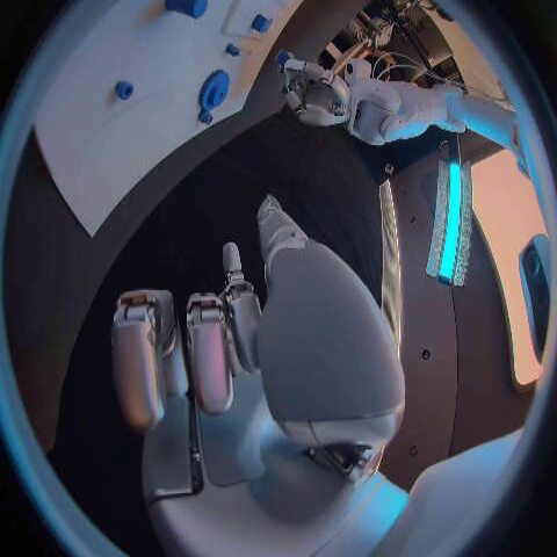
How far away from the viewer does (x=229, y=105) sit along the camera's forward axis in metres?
0.256

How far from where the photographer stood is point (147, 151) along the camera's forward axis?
15.7cm

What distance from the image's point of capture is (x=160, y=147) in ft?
0.585

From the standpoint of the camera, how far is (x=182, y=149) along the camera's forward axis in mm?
254

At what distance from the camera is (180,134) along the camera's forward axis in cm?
19.9
